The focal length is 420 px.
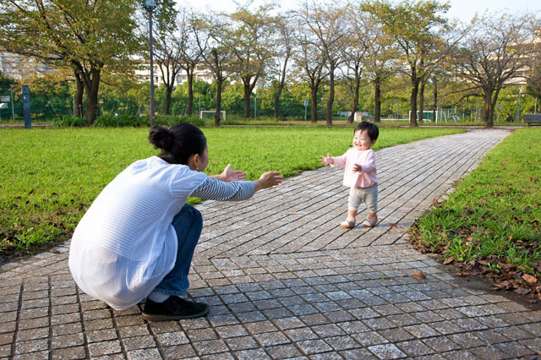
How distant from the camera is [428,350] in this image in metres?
2.38

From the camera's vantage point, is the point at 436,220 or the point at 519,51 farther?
the point at 519,51

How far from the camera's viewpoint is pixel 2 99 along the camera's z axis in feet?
109

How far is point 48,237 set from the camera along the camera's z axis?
4.28m

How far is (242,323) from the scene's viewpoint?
267 centimetres

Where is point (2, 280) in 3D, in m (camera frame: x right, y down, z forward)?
(-2.13, 0.80, 3.32)

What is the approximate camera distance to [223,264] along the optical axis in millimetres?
3717

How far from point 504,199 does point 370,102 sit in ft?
211

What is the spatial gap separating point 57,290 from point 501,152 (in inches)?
485

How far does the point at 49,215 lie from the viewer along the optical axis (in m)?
5.01

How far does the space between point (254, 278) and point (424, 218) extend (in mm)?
2623

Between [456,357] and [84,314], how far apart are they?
230cm

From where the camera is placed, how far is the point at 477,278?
3574 mm

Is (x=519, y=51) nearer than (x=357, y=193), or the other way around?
(x=357, y=193)

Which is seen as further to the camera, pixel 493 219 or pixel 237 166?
pixel 237 166

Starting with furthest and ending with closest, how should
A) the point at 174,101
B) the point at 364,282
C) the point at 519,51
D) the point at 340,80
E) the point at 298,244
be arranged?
the point at 174,101 > the point at 340,80 > the point at 519,51 > the point at 298,244 > the point at 364,282

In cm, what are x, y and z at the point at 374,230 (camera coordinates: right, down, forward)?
(124, 60, 497)

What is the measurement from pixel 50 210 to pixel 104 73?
25.5 m

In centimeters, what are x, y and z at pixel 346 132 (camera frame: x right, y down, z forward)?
(421, -266, 2330)

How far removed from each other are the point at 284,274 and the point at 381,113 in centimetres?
7288

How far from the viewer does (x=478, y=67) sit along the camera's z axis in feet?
99.2

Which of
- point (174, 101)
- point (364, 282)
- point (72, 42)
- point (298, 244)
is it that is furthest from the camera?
point (174, 101)

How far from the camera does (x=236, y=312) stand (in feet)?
9.25
